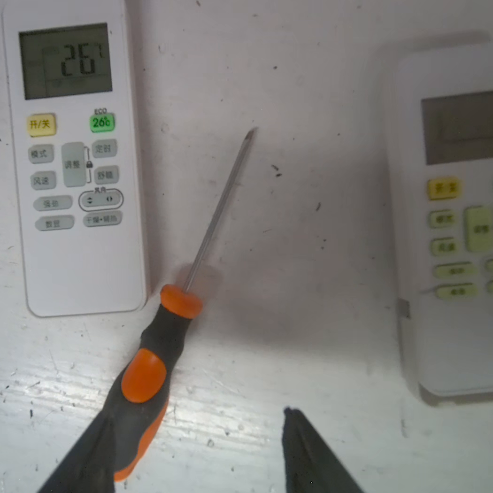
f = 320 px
(1) Which half of the frame is the better place to drop a tool that must not touch the white remote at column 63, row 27, left or right?
Solution: Right.
(2) If I flick the white remote sideways toward whichever left-or-right border of the image is closest, does it go right or left?
Solution: Left.
